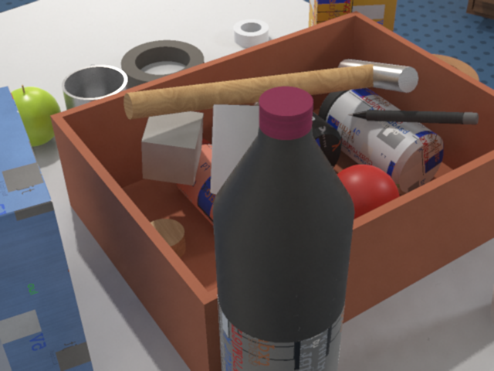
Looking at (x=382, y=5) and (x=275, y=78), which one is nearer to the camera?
(x=275, y=78)

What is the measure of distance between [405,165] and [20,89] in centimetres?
45.9

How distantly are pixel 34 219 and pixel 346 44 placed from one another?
531mm

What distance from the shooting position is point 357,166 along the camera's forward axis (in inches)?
28.92

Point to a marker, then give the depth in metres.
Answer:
[418, 117], 0.766 metres

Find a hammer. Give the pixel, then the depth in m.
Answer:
[257, 86], 0.734 m

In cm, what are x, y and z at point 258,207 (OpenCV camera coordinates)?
(0.6, 1.3, 41.8)

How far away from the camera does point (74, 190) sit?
2.513 feet

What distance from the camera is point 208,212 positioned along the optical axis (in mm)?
743

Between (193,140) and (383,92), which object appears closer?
(193,140)

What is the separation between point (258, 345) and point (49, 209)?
0.169 m

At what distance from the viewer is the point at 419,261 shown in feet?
2.287

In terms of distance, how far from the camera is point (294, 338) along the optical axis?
468 millimetres

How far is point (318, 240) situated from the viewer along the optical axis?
42.2cm

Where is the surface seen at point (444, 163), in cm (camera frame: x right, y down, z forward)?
(23.1, -2.6, 85.3)

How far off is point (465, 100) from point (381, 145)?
10.4 cm

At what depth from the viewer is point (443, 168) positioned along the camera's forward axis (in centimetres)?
84.7

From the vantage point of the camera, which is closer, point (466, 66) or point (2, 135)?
point (2, 135)

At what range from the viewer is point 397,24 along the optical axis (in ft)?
8.236
